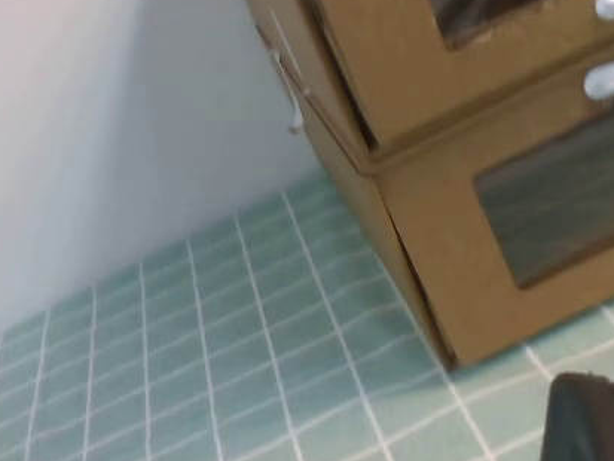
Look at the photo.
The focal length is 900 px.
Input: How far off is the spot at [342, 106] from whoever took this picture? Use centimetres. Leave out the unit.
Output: 43.2
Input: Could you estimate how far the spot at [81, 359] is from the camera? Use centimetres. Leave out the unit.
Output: 68.3
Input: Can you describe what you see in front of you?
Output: A brown cardboard structure with dark rectangular openings stands on the right, on a greenish surface marked with a grid of pale lines. A plain, pale wall is behind it on the left. Part of a dark object, probably my gripper, shows in the bottom right corner, and the whole view is tilted and a little blurry.
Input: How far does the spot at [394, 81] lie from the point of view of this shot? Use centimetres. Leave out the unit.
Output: 41.9
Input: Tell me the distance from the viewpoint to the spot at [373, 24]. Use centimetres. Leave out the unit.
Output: 40.6
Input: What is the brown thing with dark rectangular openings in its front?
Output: It looks like a cardboard structure made of stacked boxes.
